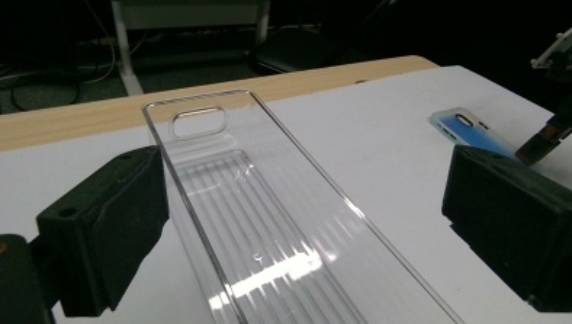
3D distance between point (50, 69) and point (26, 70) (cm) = 13
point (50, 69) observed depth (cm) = 139
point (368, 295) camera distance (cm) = 24
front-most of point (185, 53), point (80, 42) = point (80, 42)
